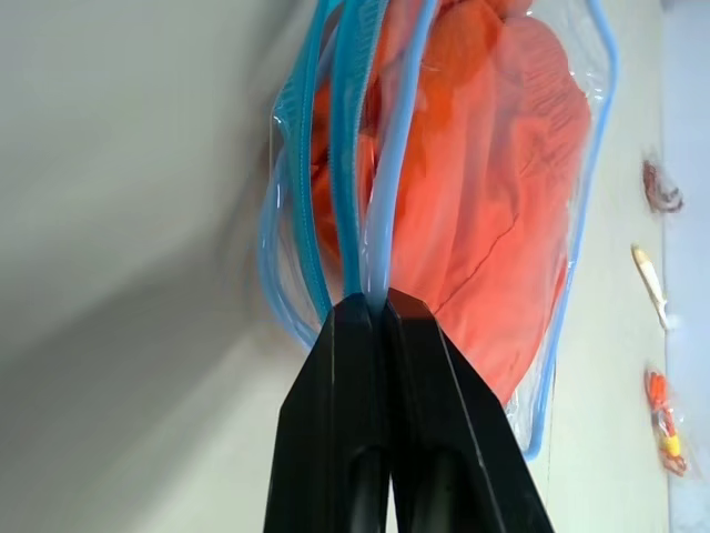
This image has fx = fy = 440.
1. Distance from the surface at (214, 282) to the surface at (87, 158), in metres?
Approximately 0.047 m.
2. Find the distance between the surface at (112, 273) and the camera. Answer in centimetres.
About 11.2 cm from the camera.
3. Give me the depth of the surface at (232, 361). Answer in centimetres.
13.3 cm.
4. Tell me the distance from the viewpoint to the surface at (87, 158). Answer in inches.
Looks like 4.3 in.
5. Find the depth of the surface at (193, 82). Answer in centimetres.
About 13.3 cm.
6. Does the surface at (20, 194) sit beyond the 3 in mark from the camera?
yes
